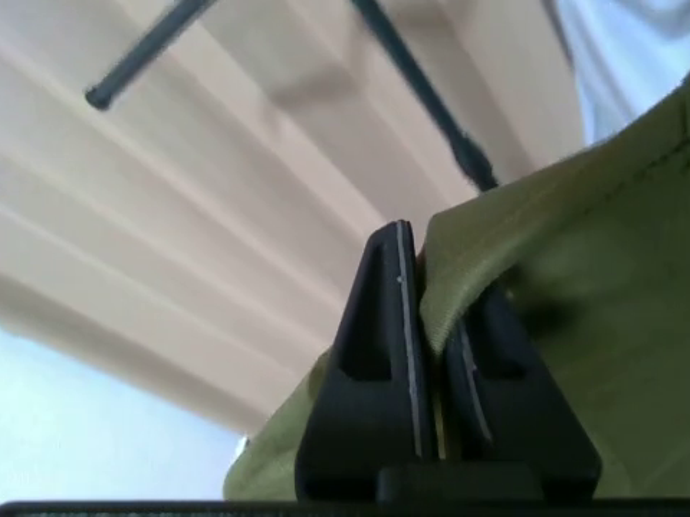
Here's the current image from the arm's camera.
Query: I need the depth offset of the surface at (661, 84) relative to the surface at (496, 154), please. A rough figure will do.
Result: -307 millimetres.
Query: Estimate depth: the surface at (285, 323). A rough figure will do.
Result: 1286 millimetres.
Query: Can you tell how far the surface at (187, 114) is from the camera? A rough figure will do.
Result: 832 millimetres.
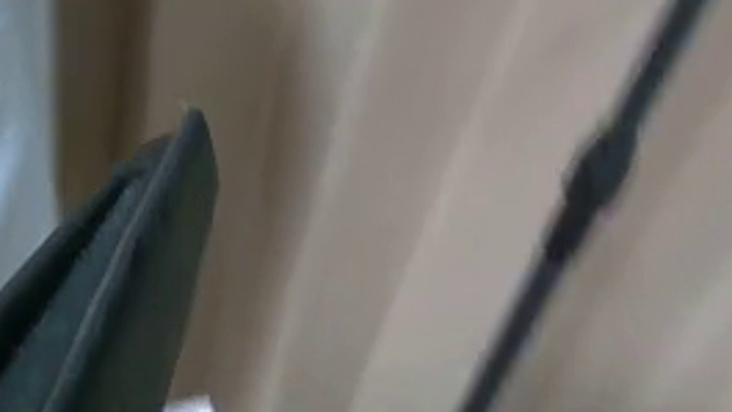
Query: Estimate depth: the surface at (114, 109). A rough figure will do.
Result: 980 millimetres.
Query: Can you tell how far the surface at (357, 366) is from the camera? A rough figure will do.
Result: 1144 millimetres.
